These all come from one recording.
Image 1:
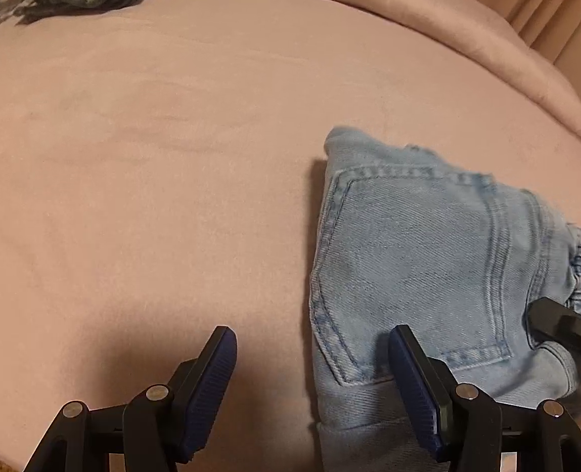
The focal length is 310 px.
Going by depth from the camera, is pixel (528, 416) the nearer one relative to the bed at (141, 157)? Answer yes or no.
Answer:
yes
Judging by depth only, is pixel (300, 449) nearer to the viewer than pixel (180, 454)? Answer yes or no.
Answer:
no
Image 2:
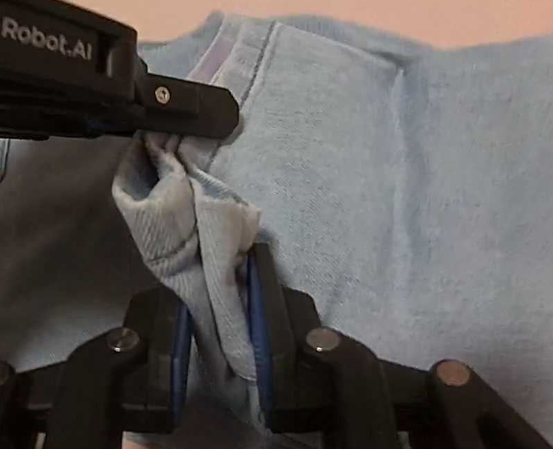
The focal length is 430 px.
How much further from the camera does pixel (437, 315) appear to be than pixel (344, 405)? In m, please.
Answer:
0.058 m
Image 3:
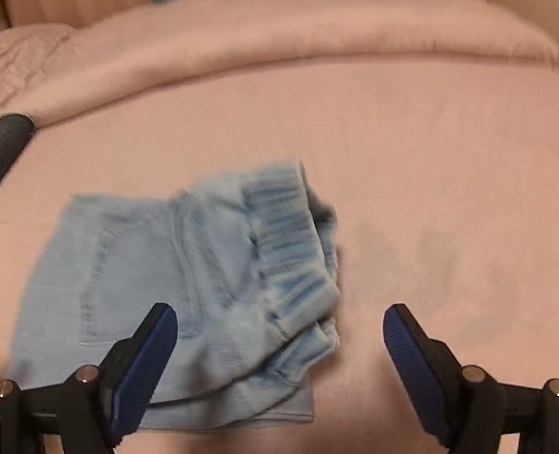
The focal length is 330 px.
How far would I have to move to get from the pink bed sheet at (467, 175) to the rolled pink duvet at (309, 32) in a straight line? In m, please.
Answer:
0.387 m
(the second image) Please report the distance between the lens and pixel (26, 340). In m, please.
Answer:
0.152 m
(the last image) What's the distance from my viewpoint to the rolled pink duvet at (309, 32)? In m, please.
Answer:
0.494 m
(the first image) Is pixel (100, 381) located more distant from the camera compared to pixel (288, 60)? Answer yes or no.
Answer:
no
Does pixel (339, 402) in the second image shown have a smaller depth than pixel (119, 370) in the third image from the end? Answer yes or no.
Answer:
yes
